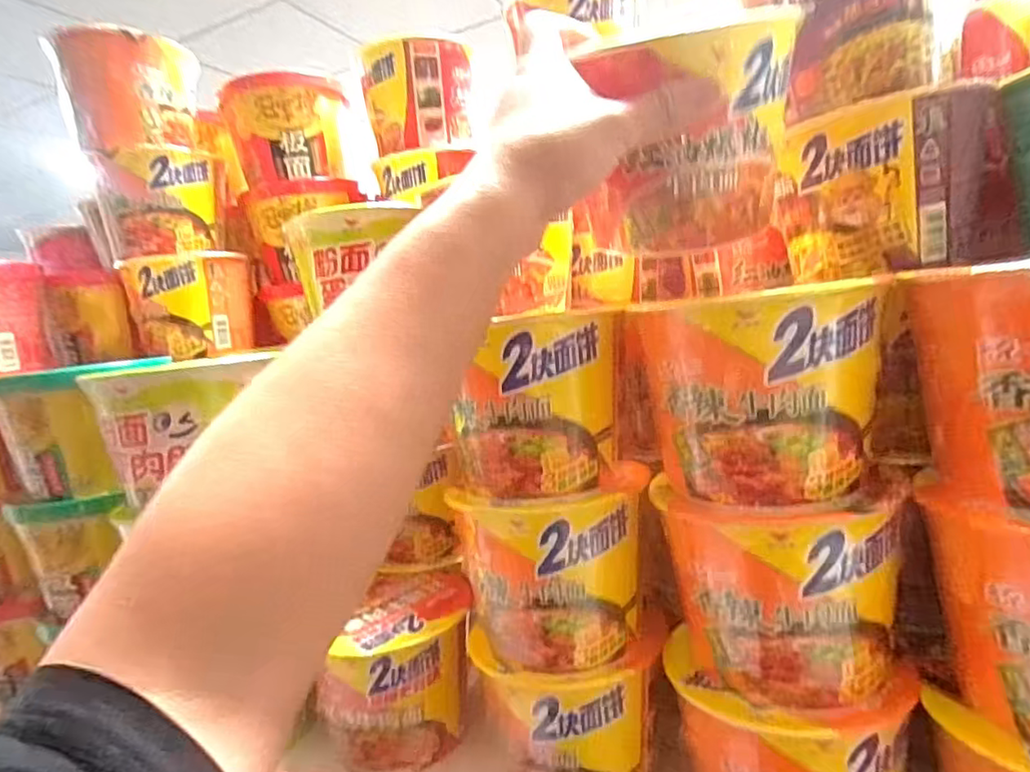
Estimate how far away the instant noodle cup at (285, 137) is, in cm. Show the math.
Endpoints: (218, 110), (347, 110)
Real size: about 14.8 cm
Size in the image = 347 - 218 = 129 px
Focal length: about 610 px
Depth = focal length * real size / size in the image = 610 * 14.8 / 129 = 70.0 cm
